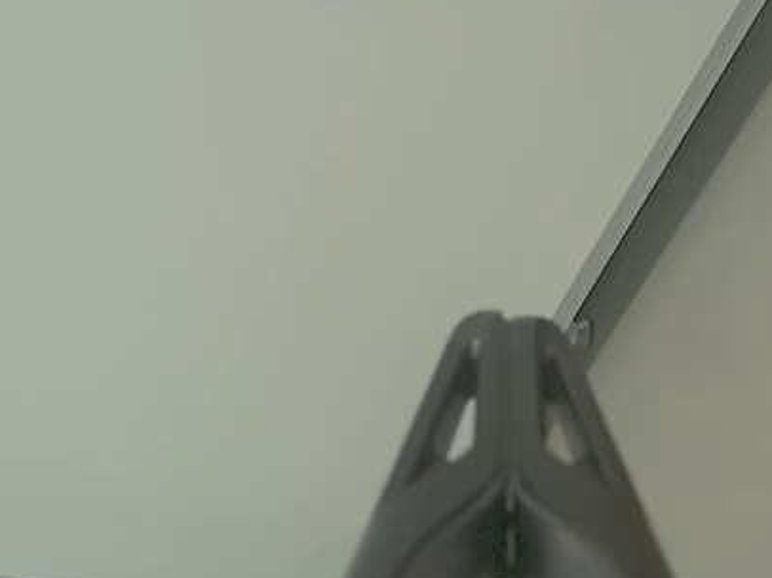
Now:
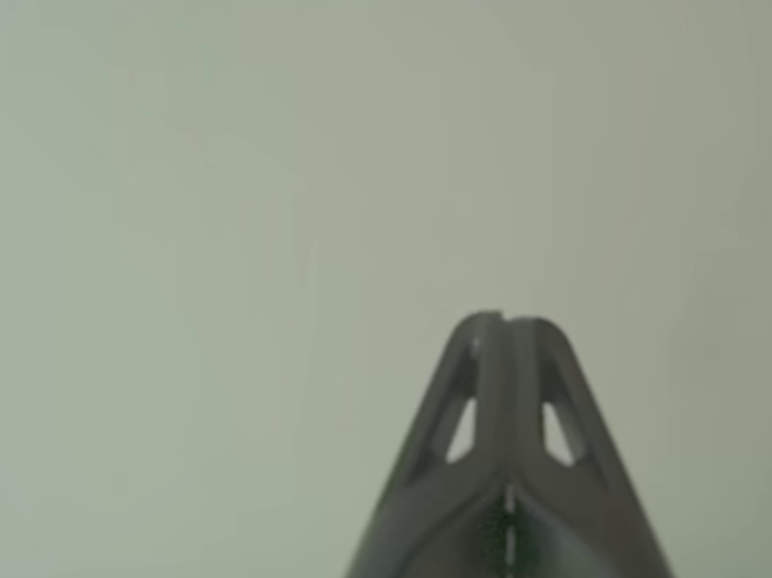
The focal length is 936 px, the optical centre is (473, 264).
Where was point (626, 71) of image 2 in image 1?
[410, 51]
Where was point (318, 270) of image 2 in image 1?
[19, 143]
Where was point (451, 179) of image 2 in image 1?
[200, 96]
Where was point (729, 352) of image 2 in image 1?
[419, 354]
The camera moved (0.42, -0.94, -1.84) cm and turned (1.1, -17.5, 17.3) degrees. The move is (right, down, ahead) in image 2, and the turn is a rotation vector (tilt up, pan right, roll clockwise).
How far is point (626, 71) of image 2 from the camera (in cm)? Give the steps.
Same point in image 1: (410, 51)
Lens distortion: small
With the camera's turn undone = (410, 51) rotated by (-1.1, 17.5, -17.3) degrees = (636, 52)
Shift in y = 52 - 71 = -19 px
Pixels from centre = 52 - 264 = -212 px
Depth = (focal length × move down - pixels from centre × move ahead) / shift = (936 × (-0.94) - (-212) × (-1.84)) / (-19) = (-879.84 - 390.08) / (-19) = -1269.92 / (-19) = 66.8 cm
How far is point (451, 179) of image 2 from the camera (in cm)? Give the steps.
Same point in image 1: (200, 96)
Lens distortion: small
With the camera's turn undone = (200, 96) rotated by (-1.1, 17.5, -17.3) degrees = (457, 164)
Shift in y = 164 - 179 = -15 px
Pixels from centre = 164 - 264 = -100 px
Depth = (focal length × move down - pixels from centre × move ahead) / shift = (936 × (-0.94) - (-100) × (-1.84)) / (-15) = (-879.84 - 184) / (-15) = -1063.84 / (-15) = 70.9 cm
